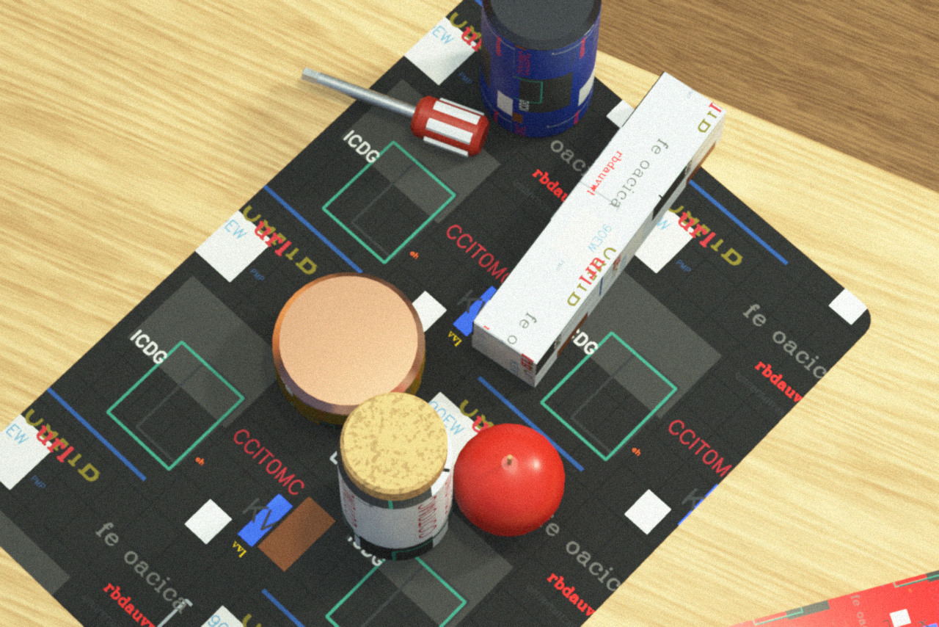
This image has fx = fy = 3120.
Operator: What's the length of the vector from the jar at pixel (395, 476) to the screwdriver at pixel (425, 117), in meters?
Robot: 0.27 metres
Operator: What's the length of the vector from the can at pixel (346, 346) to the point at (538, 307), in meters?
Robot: 0.11 metres
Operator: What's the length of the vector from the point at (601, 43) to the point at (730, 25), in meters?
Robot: 0.11 metres
